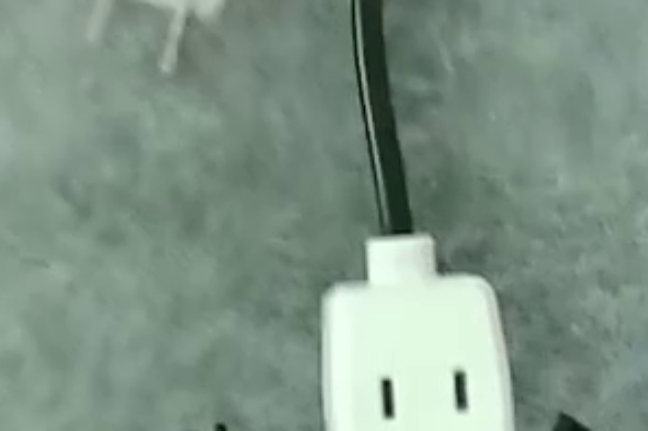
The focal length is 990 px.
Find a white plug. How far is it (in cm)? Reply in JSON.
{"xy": [419, 405], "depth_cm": 15.8}
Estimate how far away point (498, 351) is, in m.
0.160
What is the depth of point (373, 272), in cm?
16.8
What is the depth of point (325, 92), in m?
0.178
